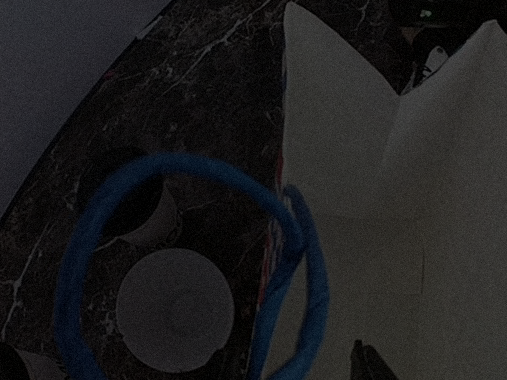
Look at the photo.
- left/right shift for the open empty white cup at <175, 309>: 4.7 in left
